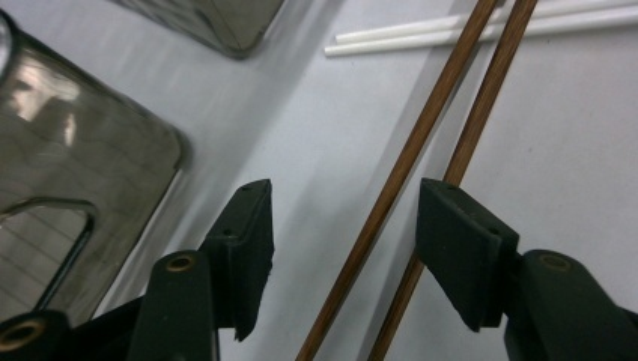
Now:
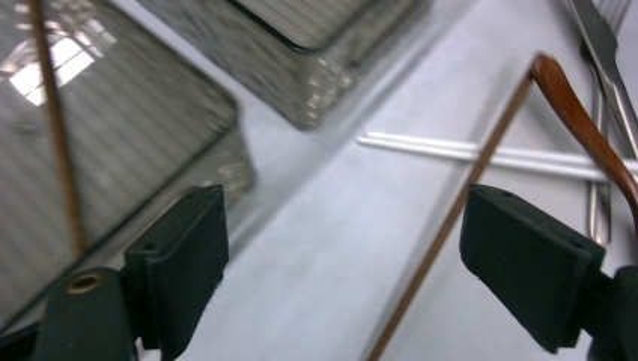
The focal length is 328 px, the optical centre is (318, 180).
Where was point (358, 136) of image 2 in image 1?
[325, 45]
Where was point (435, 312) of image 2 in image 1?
hidden
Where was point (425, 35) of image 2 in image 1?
out of view
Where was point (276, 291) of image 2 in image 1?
hidden
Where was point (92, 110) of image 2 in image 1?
out of view
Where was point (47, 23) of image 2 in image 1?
out of view
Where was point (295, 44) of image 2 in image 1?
out of view
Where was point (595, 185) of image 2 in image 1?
out of view
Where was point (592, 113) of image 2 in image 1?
out of view
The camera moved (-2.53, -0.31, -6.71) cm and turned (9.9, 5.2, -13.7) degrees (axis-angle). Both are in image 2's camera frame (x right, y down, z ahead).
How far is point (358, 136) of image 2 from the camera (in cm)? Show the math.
Same point in image 1: (325, 45)
Lens distortion: small
Corrected for the turn = (325, 45) rotated by (-9.9, -5.2, 13.7) degrees = (319, 109)
Disparity in x = 319 − 358 = -39 px
Pixels from centre = 319 − 318 = 1 px
Depth = (focal length × move right − pixels from centre × move ahead) ÷ disparity = (328 × (-2.53) − 1 × (-6.71)) ÷ (-39) = (-829.84 − (-6.71)) ÷ (-39) = -823.13 ÷ (-39) = 21.1 cm
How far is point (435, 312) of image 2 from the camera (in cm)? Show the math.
Same point in image 1: hidden, so can't triangulate
Depth by eye ≈ 18.1 cm
